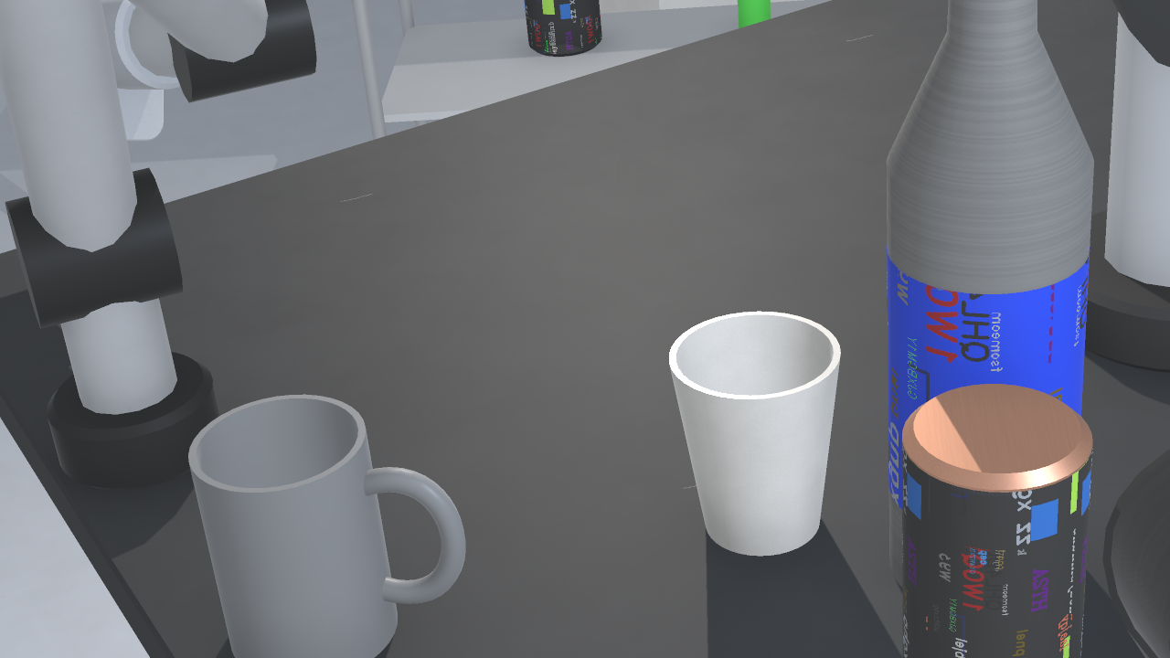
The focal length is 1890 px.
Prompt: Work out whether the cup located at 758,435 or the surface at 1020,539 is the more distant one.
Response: The cup located at 758,435 is deeper.

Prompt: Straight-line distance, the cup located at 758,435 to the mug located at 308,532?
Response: That's roughly 7.3 in.

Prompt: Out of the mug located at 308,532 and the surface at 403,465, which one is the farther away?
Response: It's the surface at 403,465.

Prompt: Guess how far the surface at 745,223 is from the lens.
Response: Somewhere near 42.8 in.

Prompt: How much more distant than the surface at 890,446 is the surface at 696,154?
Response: 16.2 in more distance.

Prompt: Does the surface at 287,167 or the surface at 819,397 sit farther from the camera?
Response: The surface at 287,167, I'd say.

